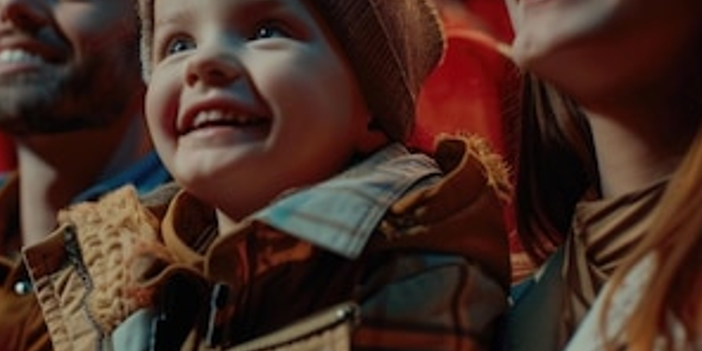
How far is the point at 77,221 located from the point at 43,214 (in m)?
0.37

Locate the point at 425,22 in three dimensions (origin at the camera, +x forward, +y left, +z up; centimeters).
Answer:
(85, -4, 9)

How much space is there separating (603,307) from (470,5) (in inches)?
79.8

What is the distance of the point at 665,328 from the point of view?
59 cm

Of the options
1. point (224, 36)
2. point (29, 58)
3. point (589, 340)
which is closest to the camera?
point (589, 340)

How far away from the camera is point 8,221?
119 centimetres

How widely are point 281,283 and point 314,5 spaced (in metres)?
0.15

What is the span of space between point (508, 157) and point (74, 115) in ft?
1.29

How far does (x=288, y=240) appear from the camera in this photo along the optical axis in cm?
70

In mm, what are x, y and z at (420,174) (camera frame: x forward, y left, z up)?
(740, -35, 1)

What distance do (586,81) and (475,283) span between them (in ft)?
0.36

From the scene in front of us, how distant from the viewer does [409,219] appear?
704 millimetres

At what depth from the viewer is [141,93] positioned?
119 centimetres

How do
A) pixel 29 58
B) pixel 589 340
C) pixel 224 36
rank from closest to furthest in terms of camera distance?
1. pixel 589 340
2. pixel 224 36
3. pixel 29 58

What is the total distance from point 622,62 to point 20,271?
1.96 feet

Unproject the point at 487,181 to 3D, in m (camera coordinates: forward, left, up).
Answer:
(0.76, -0.07, 0.00)

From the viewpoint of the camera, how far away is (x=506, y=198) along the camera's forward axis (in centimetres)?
81

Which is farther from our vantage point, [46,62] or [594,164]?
[46,62]

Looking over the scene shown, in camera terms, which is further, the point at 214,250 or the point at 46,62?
the point at 46,62

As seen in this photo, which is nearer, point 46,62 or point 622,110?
point 622,110

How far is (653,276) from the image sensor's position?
60cm

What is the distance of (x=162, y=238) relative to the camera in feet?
2.56

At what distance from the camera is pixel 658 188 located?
2.20ft
